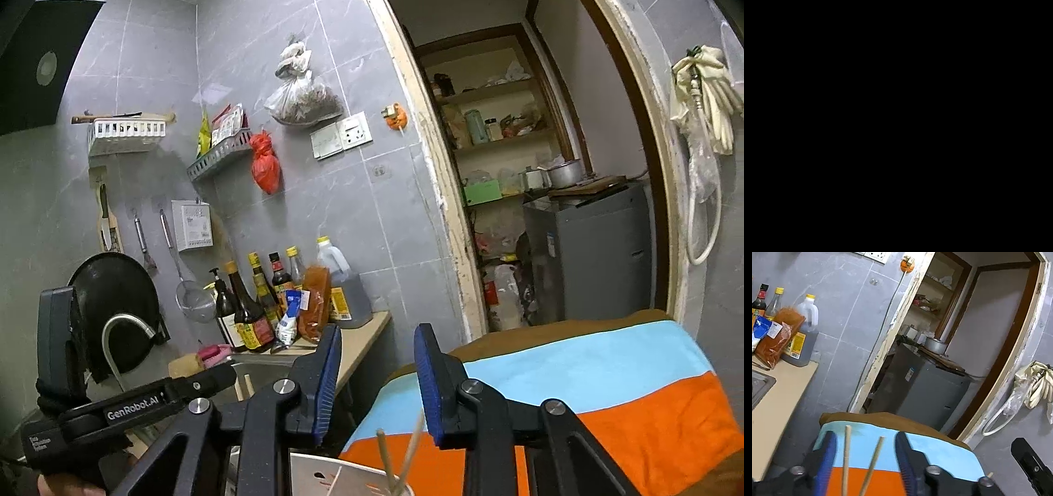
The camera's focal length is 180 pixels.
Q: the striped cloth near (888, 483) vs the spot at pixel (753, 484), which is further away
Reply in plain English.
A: The striped cloth near (888, 483), I'd say.
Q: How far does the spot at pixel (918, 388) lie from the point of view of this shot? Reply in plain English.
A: The depth is 1240 mm.
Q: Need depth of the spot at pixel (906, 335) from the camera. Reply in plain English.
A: It's roughly 1953 mm from the lens.
